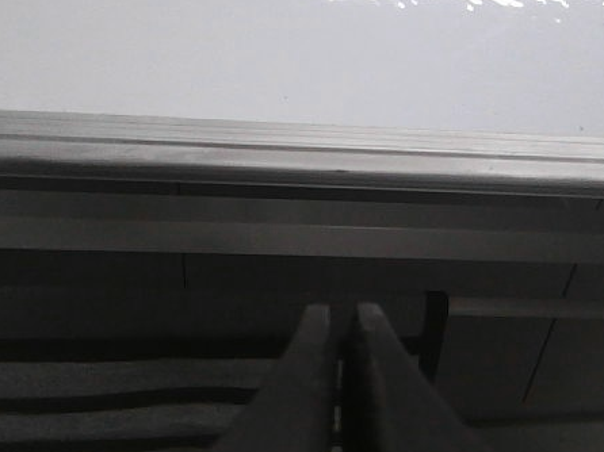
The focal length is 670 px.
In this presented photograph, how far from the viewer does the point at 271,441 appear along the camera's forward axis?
0.075 metres

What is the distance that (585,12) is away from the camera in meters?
0.248

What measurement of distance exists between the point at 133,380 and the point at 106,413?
3.4 centimetres

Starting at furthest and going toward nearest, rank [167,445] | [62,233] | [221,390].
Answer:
[167,445] → [221,390] → [62,233]

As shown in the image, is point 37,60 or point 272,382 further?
point 37,60

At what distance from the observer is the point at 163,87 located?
0.242 metres

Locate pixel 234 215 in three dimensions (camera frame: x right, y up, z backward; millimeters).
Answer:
(-26, 4, -264)

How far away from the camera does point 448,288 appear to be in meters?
0.348

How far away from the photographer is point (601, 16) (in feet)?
0.813

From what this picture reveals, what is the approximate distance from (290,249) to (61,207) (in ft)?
0.313

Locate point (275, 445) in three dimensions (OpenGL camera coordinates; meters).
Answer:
(-0.003, -0.023, -0.075)

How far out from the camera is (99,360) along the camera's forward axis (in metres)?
0.373

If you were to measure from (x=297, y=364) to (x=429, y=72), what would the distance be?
0.582 feet

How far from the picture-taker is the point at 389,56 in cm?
24.5

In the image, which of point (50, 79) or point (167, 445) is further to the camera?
point (167, 445)

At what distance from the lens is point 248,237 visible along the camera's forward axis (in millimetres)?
285

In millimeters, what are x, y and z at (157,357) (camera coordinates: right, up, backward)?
(-77, -70, -373)

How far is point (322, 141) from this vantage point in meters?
0.238

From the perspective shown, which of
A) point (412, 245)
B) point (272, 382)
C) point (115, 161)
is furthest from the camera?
point (412, 245)

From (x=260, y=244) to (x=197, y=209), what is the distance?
0.143 ft

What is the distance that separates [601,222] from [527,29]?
0.086 metres

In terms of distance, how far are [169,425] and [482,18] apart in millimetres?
294

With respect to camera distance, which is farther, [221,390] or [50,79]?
[221,390]
